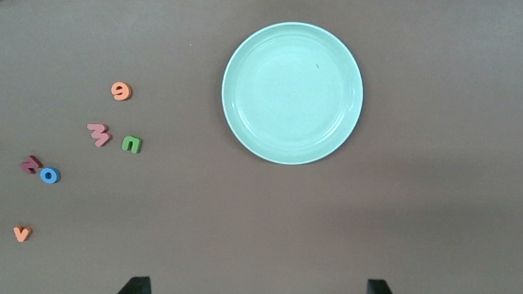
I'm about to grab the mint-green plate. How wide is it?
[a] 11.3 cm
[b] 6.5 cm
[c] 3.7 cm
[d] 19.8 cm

d

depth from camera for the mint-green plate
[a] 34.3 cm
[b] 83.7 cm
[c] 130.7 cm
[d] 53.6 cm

d

